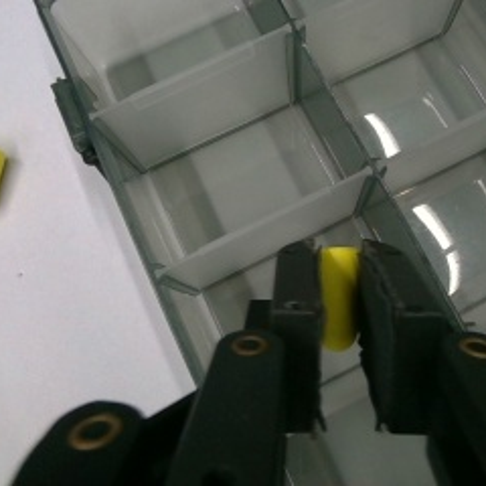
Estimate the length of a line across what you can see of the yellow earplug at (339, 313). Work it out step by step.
Physical size: about 2.2 cm
Opposite edges: (339, 248), (339, 351)
Size in the image = 351 - 248 = 103 px
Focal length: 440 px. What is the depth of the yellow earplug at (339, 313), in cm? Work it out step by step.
Distance = focal length * physical size / size in the image = 440 * 2.2 / 103 = 9.4 cm
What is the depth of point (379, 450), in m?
0.139
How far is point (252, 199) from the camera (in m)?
0.158
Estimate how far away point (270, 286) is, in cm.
15.0
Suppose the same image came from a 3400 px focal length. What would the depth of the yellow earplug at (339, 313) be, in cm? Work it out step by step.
Distance = focal length * physical size / size in the image = 3400 * 2.2 / 103 = 72.6 cm
